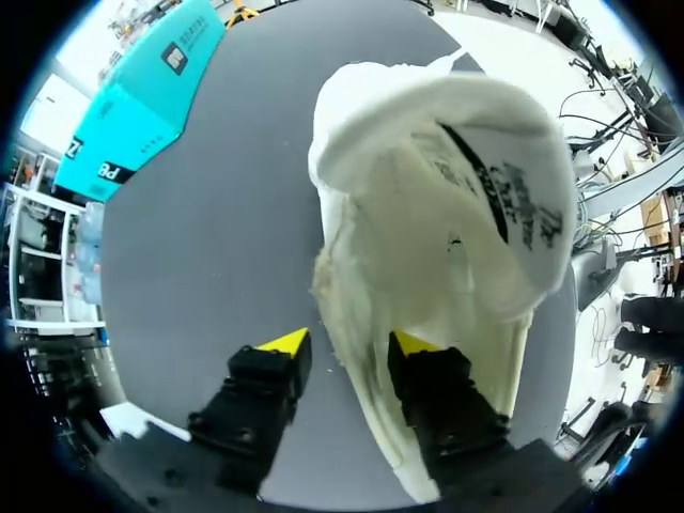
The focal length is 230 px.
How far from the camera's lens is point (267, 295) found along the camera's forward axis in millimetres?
175

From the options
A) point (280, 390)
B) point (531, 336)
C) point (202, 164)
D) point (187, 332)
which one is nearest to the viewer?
point (280, 390)

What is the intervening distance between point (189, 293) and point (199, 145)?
0.175 metres

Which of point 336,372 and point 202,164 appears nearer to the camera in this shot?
point 336,372

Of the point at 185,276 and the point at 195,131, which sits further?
the point at 195,131

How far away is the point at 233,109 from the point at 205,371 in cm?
30.1

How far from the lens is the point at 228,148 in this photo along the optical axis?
0.202 metres

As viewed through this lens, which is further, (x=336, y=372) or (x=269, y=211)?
(x=269, y=211)

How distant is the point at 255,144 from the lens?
196mm

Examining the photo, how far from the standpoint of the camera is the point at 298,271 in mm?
174

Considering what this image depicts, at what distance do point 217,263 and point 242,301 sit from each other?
45 millimetres

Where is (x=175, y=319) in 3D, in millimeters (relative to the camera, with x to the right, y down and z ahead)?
(-188, 74, 186)

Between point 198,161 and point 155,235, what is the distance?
0.350 ft

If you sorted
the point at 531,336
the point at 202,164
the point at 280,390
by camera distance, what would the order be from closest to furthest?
the point at 280,390, the point at 531,336, the point at 202,164

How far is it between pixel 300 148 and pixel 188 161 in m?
0.154

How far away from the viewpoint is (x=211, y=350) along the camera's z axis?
0.176 m

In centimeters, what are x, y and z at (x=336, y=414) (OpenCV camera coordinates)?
(-0.9, 13.9, 15.5)

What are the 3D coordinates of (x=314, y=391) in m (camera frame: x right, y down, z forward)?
(-0.027, 0.117, 0.160)

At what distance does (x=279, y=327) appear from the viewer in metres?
0.171

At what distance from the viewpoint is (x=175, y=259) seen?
0.194 metres

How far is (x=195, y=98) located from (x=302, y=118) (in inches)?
8.86

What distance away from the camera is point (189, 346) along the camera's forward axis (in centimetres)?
18.0

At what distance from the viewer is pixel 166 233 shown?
0.201 metres
